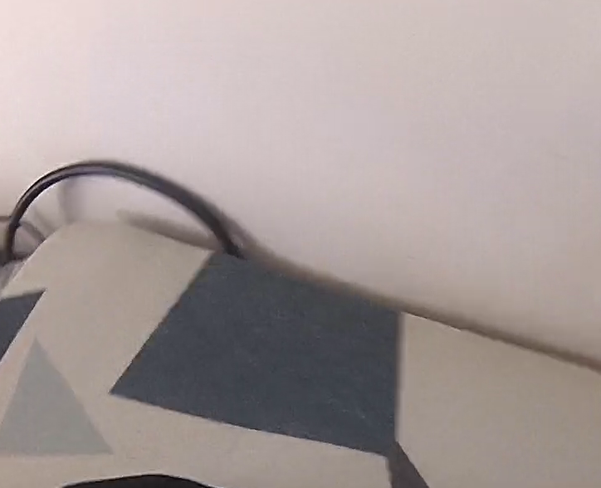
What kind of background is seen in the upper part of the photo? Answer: A plain pale wall
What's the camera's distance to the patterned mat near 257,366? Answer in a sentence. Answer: In this image, the depth of the patterned mat near 257,366 is roughly 0.192 meters.
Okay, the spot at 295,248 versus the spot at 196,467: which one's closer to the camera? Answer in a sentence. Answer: Looking at the spot at 295,248 and the spot at 196,467, the camera sits closer to the spot at 196,467.
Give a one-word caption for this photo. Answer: Cable
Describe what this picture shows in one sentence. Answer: A black cable arches up behind a beige surface with dark blue-grey geometric shapes, in front of a plain pale wall.
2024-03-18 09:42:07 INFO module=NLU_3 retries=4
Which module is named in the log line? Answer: NLU_3
